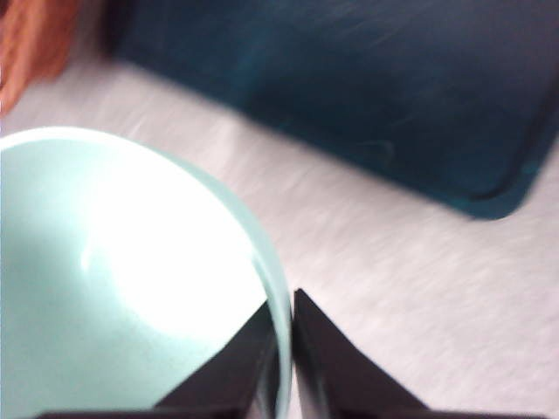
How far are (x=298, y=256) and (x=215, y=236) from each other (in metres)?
0.106

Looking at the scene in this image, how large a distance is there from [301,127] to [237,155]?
0.044m

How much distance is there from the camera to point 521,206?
221mm

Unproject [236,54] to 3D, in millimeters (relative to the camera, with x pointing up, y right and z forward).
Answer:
(91, -30, 233)

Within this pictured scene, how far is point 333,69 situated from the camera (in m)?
0.224

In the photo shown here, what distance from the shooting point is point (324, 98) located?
22.7 cm

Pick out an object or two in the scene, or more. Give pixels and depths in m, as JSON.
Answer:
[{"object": "bowl", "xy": [113, 287], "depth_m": 0.162}]

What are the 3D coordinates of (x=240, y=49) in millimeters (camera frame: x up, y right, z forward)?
(93, -27, 232)

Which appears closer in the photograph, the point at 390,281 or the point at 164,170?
the point at 164,170

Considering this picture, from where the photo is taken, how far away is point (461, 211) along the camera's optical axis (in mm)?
224

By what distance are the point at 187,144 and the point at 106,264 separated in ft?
0.360

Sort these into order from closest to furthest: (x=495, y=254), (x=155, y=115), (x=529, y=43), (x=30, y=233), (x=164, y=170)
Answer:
1. (x=164, y=170)
2. (x=30, y=233)
3. (x=529, y=43)
4. (x=495, y=254)
5. (x=155, y=115)

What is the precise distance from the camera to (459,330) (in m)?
0.238

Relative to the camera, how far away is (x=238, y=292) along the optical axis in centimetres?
15.4

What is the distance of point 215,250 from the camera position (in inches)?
6.04

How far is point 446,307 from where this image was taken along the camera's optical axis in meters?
0.237

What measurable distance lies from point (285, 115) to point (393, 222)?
9.0 centimetres

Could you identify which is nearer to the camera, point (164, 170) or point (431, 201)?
point (164, 170)
